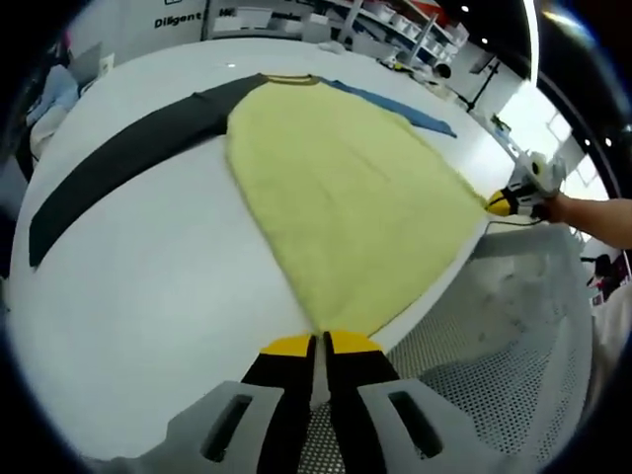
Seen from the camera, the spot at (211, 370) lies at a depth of 95 mm.
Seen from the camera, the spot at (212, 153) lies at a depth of 178 mm.
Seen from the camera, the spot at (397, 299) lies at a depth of 155 mm.
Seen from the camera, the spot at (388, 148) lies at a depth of 274 mm.
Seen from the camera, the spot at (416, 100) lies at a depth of 570 mm.
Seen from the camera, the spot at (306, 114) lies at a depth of 259 mm.
